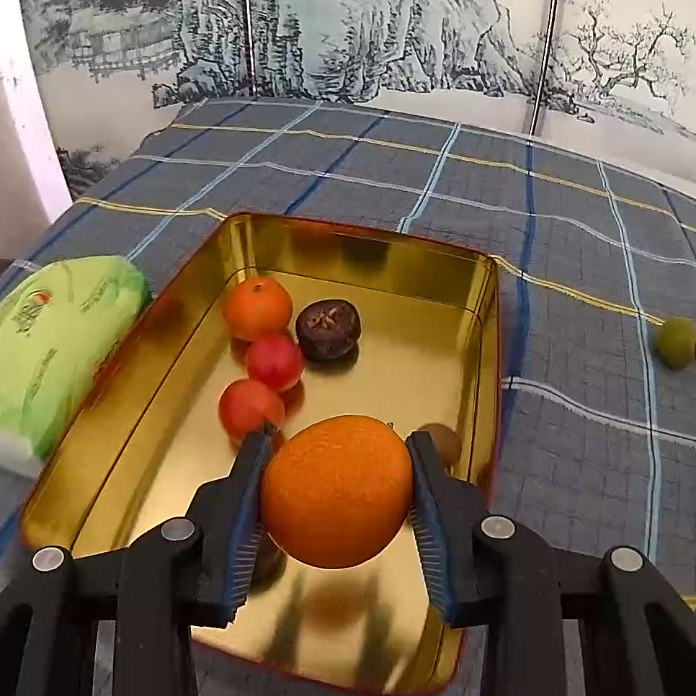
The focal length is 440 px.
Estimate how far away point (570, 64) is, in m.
0.566
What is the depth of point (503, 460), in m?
0.214
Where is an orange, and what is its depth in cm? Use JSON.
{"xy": [339, 483], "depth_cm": 9.7}
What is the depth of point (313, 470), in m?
0.099
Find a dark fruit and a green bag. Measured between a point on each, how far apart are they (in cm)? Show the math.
Dark fruit: at (327, 327), depth ≈ 25.0 cm
Green bag: at (39, 353), depth ≈ 18.5 cm
Difference in the image plane ≈ 14.4 cm
Depth difference = 25.0 - 18.5 = 6.5 cm
Distance = √(difference in the image plane² + depth difference²) = √(14.4² + 6.5²) = 15.8 cm
